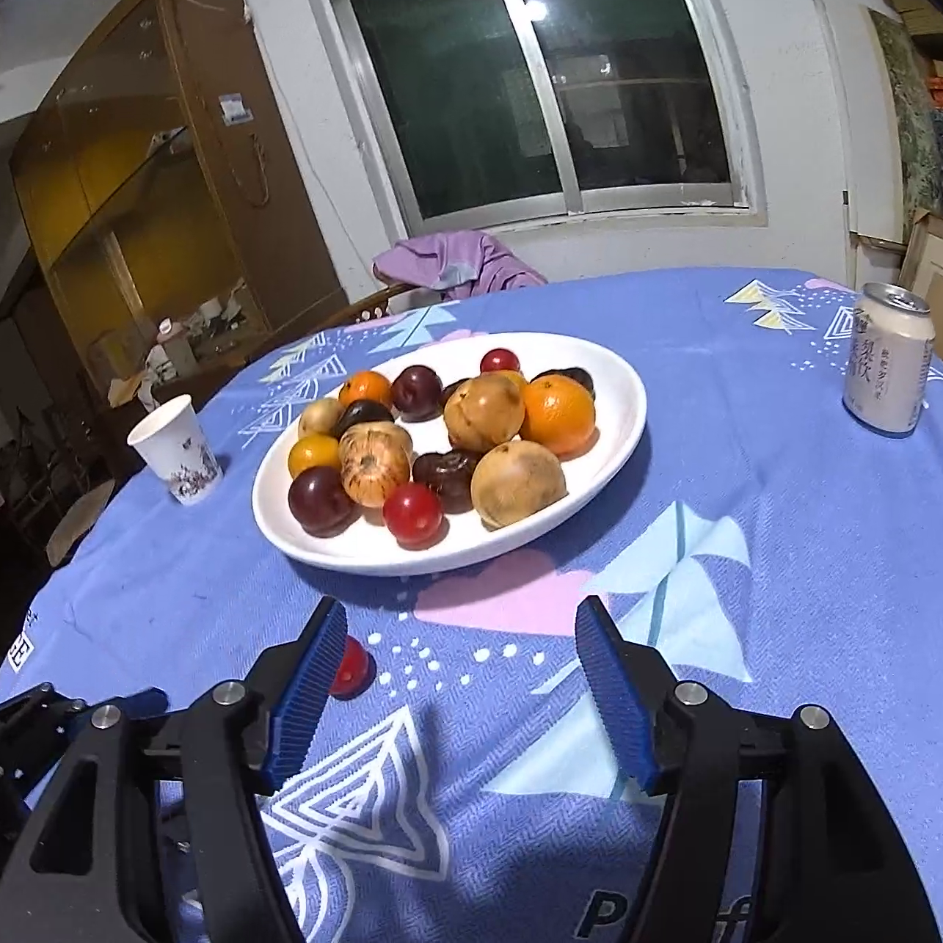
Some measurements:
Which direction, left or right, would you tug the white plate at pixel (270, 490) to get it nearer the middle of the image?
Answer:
Right
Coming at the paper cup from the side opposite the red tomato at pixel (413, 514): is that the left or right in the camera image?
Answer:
Left
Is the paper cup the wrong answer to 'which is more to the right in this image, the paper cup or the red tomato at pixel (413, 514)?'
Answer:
Yes
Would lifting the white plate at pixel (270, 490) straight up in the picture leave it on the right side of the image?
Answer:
No
